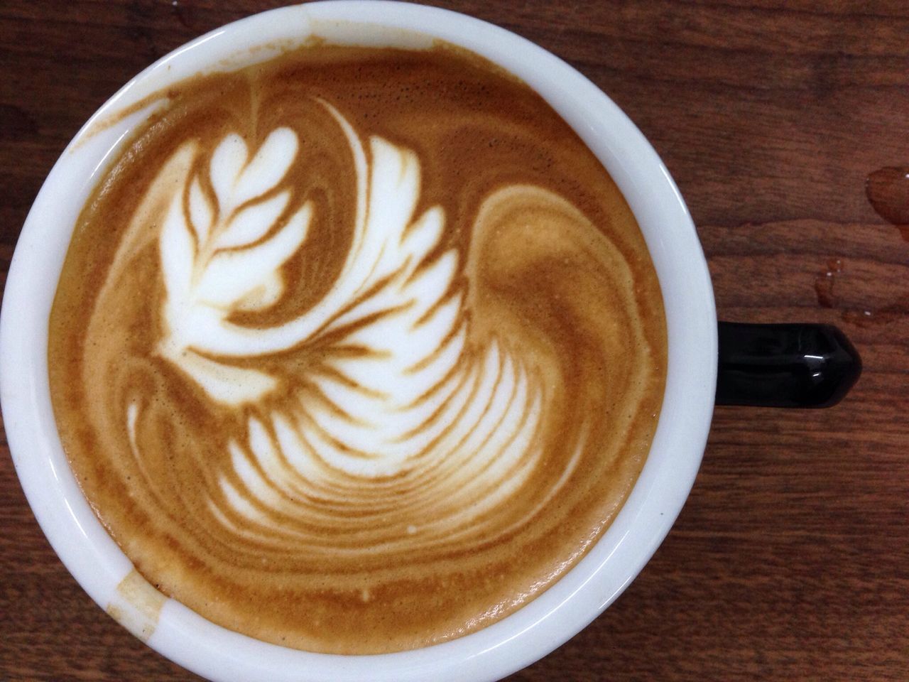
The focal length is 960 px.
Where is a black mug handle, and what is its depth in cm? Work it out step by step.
Location: (784, 366)
Edge pixels: (720, 366), (860, 366)
Apparent span = 860 - 720 = 140 px
Physical span ≈ 2.3 cm
Distance = focal length * physical span / apparent span = 960 * 2.3 / 140 = 15.8 cm
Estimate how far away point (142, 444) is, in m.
0.167
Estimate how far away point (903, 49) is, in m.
0.188
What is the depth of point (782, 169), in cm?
18.8
